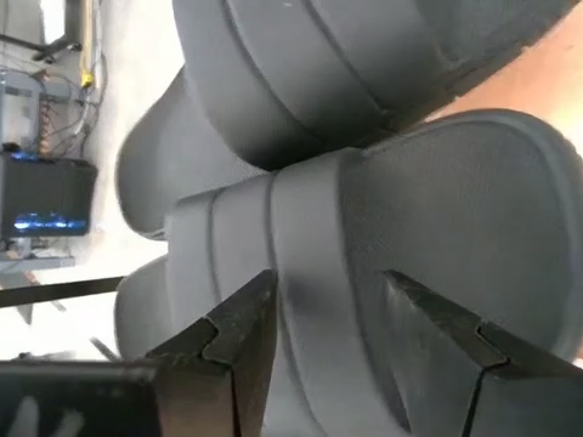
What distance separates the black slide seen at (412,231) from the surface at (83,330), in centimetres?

About 308.7 centimetres apart.

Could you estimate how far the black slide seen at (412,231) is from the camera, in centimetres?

Depth: 11.2 centimetres.

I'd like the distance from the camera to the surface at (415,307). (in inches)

Around 3.1 inches.

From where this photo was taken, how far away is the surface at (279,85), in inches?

Looks like 4.8 inches.

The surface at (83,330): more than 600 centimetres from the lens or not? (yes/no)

No

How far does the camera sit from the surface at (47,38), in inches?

Around 109.0 inches.

